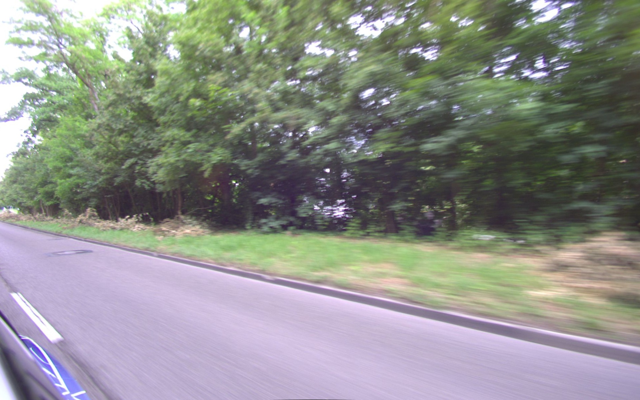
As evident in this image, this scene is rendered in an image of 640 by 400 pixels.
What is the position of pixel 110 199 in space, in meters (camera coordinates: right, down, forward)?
(-13.72, 0.04, 22.29)

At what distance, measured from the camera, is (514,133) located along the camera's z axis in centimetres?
664

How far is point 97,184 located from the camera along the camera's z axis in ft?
67.1

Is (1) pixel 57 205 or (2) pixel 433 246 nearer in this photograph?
(2) pixel 433 246

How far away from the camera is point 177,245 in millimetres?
10085

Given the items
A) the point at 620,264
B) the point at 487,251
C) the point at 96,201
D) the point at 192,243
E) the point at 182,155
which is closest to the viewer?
the point at 620,264

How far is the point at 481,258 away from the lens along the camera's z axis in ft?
20.4

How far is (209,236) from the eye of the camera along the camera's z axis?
11357 millimetres

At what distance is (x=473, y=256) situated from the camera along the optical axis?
6.11 meters

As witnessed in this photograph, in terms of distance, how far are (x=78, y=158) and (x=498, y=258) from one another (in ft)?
88.0

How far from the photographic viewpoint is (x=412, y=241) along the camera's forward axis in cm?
843

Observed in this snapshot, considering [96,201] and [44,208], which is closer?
[96,201]

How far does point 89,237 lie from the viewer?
1427cm

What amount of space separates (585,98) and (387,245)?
4.53 metres

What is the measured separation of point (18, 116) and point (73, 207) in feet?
30.9

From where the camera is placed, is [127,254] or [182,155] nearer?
[127,254]

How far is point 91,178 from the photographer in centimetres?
2066

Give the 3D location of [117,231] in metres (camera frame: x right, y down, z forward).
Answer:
(-8.77, 1.43, 14.78)

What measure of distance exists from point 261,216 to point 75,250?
6.38 meters

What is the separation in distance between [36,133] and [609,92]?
48152 millimetres

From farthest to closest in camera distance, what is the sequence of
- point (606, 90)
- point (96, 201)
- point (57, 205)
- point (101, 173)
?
point (57, 205), point (96, 201), point (101, 173), point (606, 90)

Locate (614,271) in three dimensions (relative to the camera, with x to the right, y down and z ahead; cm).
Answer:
(385, 91, 428)

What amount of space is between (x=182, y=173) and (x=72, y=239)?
855cm
